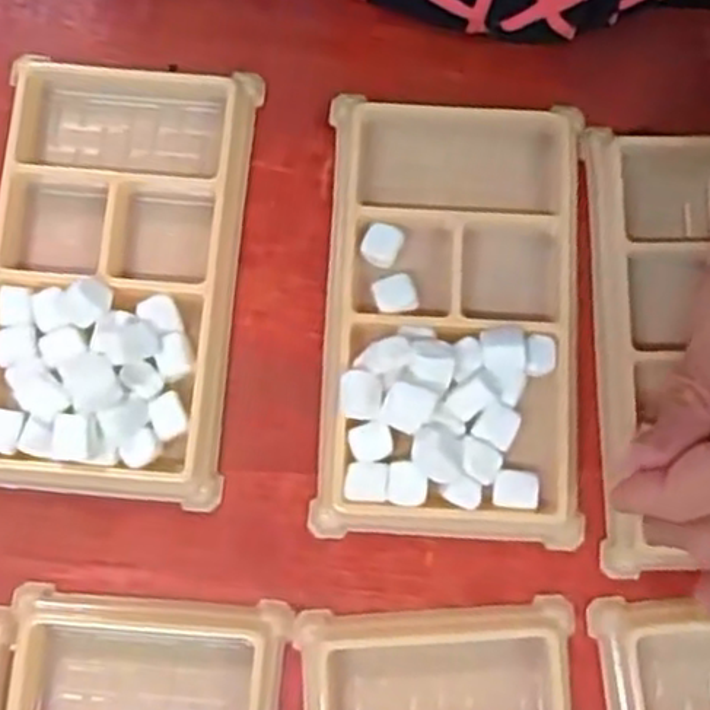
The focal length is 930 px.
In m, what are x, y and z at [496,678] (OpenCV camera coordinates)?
(0.042, 0.095, 0.277)

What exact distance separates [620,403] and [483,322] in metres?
0.048

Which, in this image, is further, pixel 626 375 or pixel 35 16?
pixel 35 16

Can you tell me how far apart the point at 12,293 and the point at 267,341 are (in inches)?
3.09

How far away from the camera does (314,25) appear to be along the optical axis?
1.009 ft

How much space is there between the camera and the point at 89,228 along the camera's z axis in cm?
29.9

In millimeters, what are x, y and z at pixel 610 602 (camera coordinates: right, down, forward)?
(75, 73, 276)

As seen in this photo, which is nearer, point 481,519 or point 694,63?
point 481,519

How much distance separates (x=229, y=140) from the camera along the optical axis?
29.1 centimetres

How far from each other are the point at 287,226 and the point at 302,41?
0.207 ft

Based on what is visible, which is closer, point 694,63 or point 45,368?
point 45,368

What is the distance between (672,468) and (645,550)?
0.129ft

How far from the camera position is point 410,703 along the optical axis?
27.5 cm

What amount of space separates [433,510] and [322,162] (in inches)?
4.61

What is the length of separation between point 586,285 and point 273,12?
13.7cm

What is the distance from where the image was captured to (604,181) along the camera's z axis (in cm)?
29.1

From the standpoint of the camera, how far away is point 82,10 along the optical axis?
0.311 metres

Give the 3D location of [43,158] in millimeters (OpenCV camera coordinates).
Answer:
(-100, -63, 300)

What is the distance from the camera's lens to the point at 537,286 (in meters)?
0.297

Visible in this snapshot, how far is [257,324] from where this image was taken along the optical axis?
293 mm

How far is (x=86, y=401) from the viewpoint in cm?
26.9
